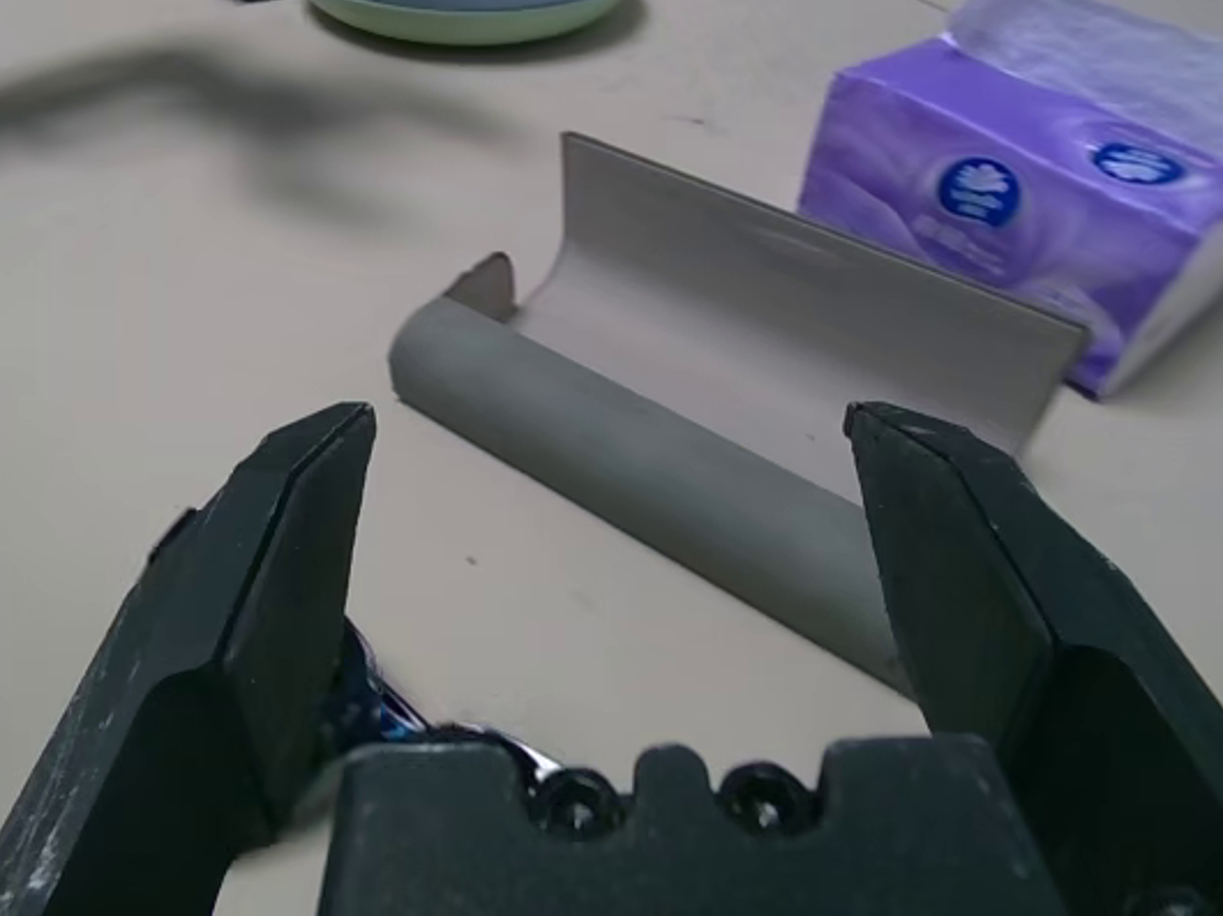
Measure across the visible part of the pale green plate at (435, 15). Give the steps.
Actual span ≈ 13.5 cm
Endpoints: (333, 16), (603, 14)
Span in the image = √((603 - 333)² + (16 - 14)²) = 270 px
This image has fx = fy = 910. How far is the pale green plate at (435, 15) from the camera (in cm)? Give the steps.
Distance = focal length × actual span / span in the image = 910 × 13.5 / 270 = 45.5 cm
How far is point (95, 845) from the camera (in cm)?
6.4
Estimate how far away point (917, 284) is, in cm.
23.3
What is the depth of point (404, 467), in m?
0.241
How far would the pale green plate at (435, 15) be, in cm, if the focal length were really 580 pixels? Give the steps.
Distance = focal length × actual span / span in the image = 580 × 13.5 / 270 = 29.0 cm
